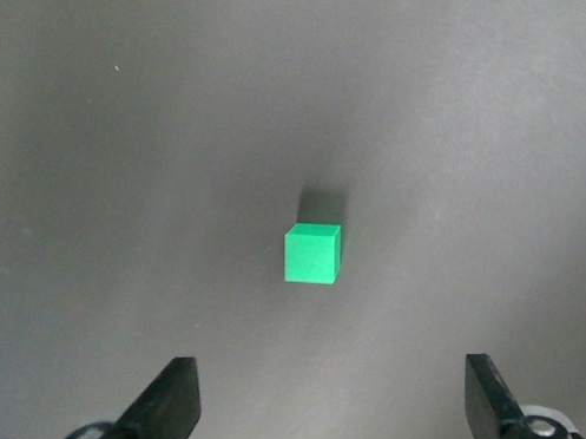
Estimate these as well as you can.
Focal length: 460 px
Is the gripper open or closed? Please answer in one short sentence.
The gripper is open.
Say the depth of the cube at <313, 253>.
328 millimetres.
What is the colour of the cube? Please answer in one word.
Green
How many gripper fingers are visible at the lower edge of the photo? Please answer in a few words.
Two gripper fingers
What move in the plane normal to the approach direction makes the tool tip face the cube at <313, 253> head-on?
25 millimetres left and 19 millimetres up.
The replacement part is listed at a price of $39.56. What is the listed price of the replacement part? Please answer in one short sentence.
The listed price is $39.56.
